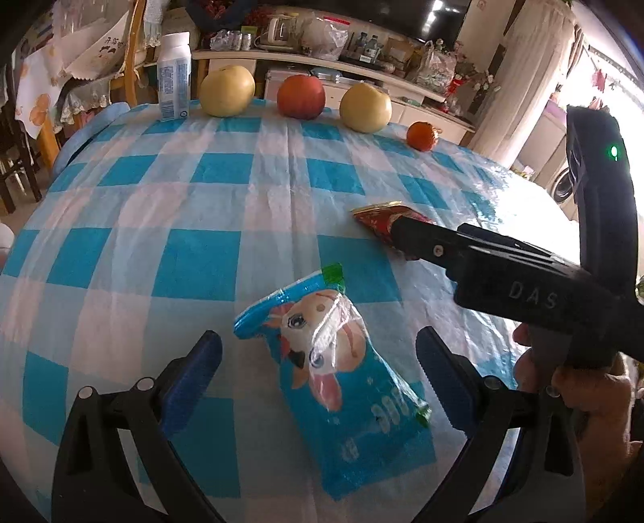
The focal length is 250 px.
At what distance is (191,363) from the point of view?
3.14 inches

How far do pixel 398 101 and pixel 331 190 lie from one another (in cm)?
136.7

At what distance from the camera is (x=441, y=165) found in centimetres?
33.7

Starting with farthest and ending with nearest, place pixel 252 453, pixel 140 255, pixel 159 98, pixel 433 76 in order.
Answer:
pixel 433 76
pixel 159 98
pixel 140 255
pixel 252 453

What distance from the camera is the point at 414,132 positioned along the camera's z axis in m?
0.333

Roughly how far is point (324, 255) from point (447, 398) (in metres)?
0.125

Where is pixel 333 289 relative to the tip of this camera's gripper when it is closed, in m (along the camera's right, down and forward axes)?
(0.009, -0.021, 0.002)

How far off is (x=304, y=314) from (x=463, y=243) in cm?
7.7

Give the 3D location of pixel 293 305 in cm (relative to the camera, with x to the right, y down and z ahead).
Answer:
(-1.2, 2.0, 11.6)

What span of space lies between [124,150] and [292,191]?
0.748ft

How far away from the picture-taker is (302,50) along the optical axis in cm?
92.1

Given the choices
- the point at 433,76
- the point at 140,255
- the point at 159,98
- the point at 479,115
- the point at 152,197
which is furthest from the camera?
the point at 479,115

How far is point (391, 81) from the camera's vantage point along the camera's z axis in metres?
1.079

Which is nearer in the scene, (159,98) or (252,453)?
(252,453)

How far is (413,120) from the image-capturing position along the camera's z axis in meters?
1.269

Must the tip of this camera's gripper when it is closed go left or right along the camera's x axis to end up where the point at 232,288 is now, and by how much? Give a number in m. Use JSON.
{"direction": "left", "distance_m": 0.052}

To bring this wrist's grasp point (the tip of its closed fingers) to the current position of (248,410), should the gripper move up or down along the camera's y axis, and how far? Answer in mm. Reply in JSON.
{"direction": "down", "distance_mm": 40}

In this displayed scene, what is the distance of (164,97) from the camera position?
0.233 metres

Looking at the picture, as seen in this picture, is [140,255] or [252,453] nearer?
[252,453]

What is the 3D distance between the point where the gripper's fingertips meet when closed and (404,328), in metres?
0.063

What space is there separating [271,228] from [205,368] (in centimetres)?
11.6

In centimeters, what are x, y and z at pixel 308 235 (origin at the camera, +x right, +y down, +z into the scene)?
(-0.7, -2.1, 18.4)

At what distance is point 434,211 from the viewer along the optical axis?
0.247 metres

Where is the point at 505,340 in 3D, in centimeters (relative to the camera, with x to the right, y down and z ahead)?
(16.6, 6.8, 16.4)

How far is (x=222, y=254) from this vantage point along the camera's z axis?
0.158m

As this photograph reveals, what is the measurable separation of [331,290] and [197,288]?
8.2 centimetres

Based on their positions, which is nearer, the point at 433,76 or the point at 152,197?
the point at 152,197
